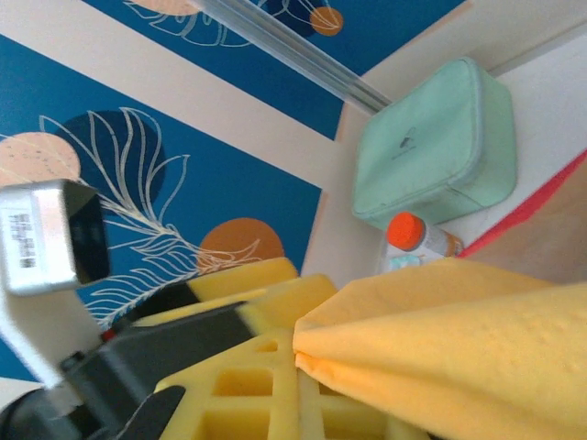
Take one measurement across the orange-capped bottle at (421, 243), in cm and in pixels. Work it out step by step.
Real size ≈ 4.7 cm
Opposite edges: (416, 255), (431, 225)
Size in pixels = sqrt((431 - 416)^2 + (255 - 225)^2) = 34 px
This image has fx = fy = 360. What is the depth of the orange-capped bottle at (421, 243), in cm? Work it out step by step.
Depth = focal length * real size / size in pixels = 360 * 4.7 / 34 = 49.8 cm
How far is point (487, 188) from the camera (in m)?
0.49
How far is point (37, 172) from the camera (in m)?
0.48
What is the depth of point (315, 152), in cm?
70.8
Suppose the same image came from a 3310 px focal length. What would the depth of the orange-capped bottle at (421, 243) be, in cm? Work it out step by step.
Depth = focal length * real size / size in pixels = 3310 * 4.7 / 34 = 457.6 cm
